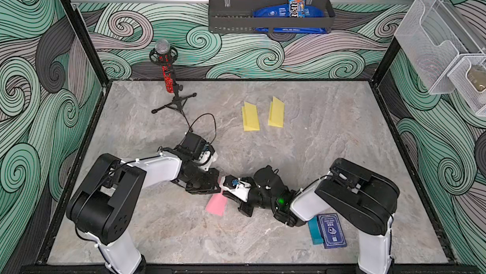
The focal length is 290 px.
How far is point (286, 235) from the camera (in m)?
0.833
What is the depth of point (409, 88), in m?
1.065
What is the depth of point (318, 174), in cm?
95.7
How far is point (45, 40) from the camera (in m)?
0.883
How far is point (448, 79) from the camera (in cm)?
75.0
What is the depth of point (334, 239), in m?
0.805
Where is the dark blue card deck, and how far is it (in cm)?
(330, 228), 82.3 cm
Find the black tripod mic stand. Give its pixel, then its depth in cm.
(167, 55), 97.9 cm
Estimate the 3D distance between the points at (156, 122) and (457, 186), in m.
0.998
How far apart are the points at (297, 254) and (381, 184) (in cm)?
39.9
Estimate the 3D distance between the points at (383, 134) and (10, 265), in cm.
121.8
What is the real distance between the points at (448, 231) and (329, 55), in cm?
71.3
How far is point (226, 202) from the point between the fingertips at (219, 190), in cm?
4.7
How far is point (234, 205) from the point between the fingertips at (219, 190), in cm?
6.6
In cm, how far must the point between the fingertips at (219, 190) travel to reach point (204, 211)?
8.0
